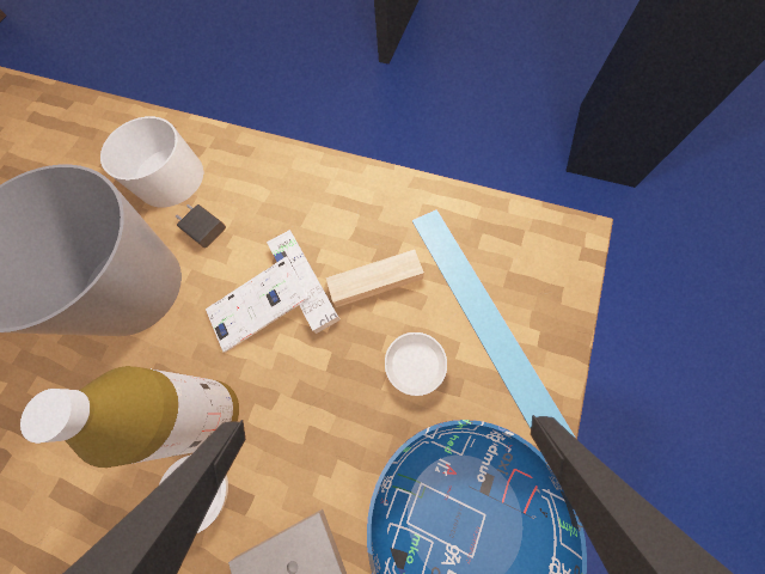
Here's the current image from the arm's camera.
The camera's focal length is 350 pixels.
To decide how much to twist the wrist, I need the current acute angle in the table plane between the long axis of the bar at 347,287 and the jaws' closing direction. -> 17°.
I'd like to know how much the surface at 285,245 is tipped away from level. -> 0°.
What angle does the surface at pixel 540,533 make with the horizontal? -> 40°.
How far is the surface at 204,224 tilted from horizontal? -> 1°.
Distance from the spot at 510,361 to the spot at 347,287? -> 192 millimeters.
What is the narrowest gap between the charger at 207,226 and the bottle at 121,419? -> 163 millimeters.
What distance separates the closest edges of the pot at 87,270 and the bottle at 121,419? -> 71 millimeters.
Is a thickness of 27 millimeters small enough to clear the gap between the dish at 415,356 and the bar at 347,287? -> Yes.
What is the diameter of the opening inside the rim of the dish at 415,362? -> 60 millimeters.
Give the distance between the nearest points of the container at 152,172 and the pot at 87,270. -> 39 millimeters.
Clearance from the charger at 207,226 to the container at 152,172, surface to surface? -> 18 millimeters.
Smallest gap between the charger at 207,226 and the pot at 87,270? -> 25 millimeters.
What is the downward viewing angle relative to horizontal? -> 70°.
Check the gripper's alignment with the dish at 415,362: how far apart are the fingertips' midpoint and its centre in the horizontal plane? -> 55 millimeters.
